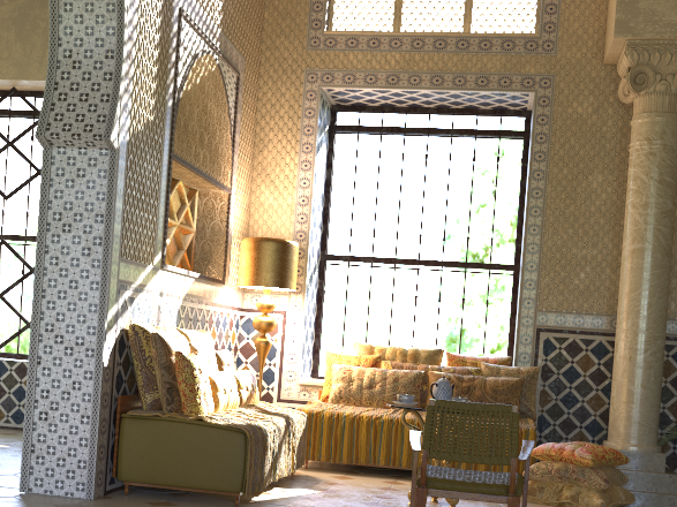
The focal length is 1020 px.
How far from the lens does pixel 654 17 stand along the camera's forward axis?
12.3 metres

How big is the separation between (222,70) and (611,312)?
5723mm

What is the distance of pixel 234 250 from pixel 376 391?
261 centimetres

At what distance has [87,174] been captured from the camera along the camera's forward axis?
9057mm

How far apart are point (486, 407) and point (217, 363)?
464 centimetres

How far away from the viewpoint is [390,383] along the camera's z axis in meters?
12.7

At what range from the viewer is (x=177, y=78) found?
1060cm

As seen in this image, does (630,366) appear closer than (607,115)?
Yes

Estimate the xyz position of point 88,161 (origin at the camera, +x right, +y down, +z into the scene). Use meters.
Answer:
(-2.21, -0.81, 9.07)

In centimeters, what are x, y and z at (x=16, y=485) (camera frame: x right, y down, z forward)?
(-300, 216, 925)

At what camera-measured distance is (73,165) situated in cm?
908

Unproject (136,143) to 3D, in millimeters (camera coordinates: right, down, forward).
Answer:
(-1876, -1016, 9562)

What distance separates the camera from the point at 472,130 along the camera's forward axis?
47.9ft

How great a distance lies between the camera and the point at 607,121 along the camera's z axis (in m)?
13.4

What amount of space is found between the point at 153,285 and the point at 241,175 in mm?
3548

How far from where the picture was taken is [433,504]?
10132mm

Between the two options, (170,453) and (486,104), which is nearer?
(170,453)

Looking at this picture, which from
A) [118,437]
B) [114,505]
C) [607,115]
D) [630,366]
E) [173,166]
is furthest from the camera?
[607,115]

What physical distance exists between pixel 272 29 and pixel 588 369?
6178 mm

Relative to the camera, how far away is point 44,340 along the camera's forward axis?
8969 millimetres

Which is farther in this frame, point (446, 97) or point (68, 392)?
point (446, 97)

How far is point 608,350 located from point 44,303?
24.1 feet

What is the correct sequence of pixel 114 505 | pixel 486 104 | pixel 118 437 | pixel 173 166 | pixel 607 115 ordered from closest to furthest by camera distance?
pixel 114 505 < pixel 118 437 < pixel 173 166 < pixel 607 115 < pixel 486 104
